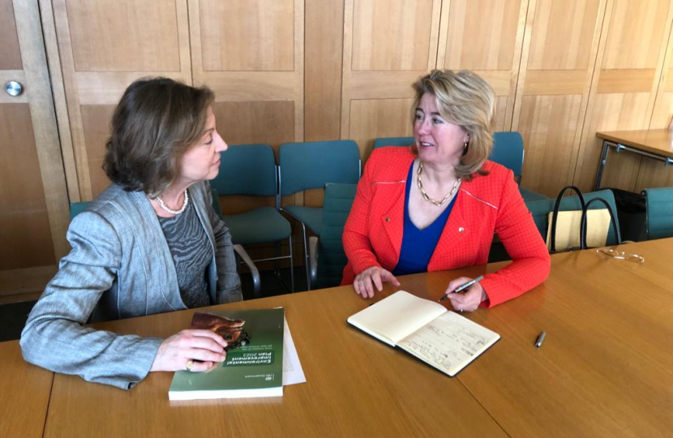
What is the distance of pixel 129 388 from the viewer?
1084 millimetres

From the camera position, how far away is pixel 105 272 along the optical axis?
4.24 feet

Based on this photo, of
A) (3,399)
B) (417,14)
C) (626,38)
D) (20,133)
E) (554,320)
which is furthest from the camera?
(626,38)

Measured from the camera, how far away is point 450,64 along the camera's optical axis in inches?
141

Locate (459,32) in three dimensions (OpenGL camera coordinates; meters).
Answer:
(0.85, 1.29, -3.51)

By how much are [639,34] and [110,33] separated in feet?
13.1

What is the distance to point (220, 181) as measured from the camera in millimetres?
3102

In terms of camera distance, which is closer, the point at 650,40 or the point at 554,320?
the point at 554,320

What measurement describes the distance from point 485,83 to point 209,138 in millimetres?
936

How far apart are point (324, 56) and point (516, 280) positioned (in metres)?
2.16

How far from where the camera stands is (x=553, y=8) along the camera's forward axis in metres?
3.75

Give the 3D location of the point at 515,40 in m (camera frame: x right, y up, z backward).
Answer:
(1.31, 1.30, -3.71)

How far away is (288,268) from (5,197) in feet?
5.86

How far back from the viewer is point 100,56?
2789 millimetres

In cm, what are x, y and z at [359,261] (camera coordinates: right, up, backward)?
(8, -15, -179)

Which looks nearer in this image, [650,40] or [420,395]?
[420,395]

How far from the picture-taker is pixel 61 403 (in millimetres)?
1042

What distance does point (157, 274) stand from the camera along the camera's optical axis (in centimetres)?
143

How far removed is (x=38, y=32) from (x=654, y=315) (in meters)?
3.04

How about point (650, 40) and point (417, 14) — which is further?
point (650, 40)

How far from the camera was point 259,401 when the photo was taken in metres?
1.07

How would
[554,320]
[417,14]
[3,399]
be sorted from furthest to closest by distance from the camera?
[417,14] → [554,320] → [3,399]

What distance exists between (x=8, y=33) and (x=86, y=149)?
2.25 feet
